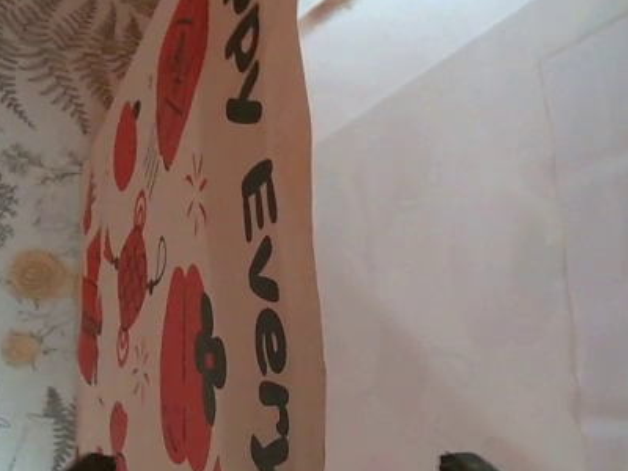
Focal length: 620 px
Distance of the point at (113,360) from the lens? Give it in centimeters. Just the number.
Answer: 23.3
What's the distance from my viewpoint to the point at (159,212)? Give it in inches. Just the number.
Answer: 7.6
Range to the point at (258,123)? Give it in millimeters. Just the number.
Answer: 122
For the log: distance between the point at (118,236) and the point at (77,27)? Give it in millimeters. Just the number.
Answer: 182
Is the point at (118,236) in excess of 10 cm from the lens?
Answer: yes
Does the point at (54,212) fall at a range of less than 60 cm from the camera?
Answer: yes
